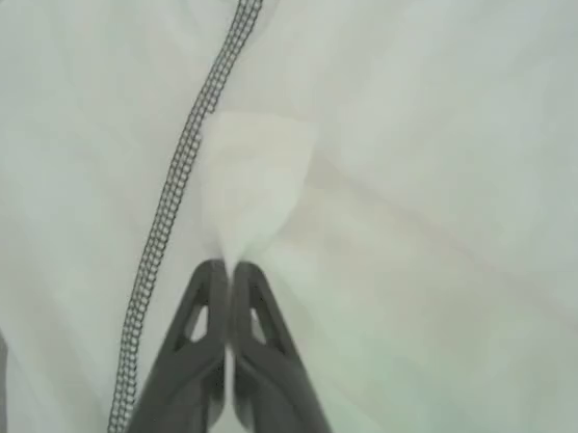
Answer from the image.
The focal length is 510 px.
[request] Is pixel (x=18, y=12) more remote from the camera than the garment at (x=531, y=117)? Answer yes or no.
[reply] Yes.
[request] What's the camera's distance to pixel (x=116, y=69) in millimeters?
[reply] About 176 millimeters.
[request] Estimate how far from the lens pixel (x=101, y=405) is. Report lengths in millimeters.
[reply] About 154 millimeters.
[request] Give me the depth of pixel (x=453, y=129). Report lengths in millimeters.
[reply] About 149 millimeters.
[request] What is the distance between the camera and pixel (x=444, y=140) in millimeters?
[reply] About 149 millimeters.
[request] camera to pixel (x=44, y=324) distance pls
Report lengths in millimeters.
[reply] About 162 millimeters.
